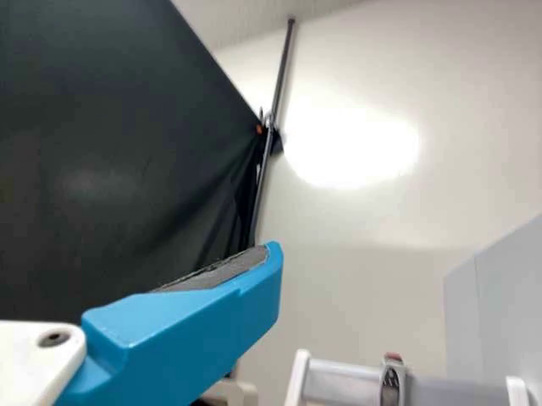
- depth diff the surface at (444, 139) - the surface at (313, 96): -0.249m
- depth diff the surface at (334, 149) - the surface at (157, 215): 0.145m
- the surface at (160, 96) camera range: 0.872m
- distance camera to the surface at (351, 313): 0.835m
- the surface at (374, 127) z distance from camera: 0.970m
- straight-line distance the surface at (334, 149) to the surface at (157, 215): 0.481m
